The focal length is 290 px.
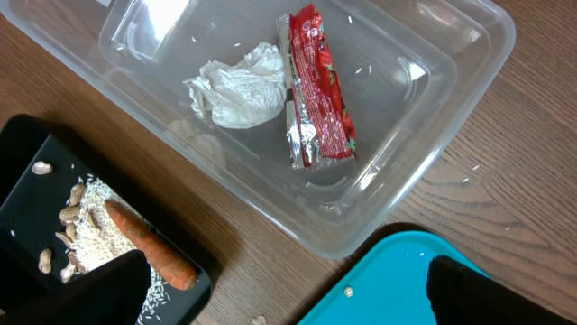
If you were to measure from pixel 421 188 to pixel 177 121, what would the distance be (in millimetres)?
254

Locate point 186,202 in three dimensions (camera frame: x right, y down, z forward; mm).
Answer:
(-111, 42, 314)

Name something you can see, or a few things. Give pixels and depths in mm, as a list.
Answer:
- black tray (26, 154): 327 mm

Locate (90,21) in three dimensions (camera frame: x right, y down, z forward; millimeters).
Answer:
(-216, -155, 315)

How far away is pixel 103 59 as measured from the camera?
1.031 ft

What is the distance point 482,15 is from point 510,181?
0.511 ft

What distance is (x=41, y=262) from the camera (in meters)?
0.332

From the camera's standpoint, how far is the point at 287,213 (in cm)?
29.6

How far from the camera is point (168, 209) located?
0.318m

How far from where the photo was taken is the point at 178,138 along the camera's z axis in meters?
0.282

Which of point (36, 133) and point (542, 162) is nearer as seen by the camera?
point (542, 162)

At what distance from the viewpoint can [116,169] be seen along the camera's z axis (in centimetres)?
32.3

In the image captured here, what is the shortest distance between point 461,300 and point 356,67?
0.793ft

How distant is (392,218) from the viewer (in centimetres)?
28.7

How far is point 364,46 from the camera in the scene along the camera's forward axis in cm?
27.9

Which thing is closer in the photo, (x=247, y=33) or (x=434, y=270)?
(x=434, y=270)

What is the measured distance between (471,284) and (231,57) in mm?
284

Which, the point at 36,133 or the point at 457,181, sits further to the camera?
the point at 36,133
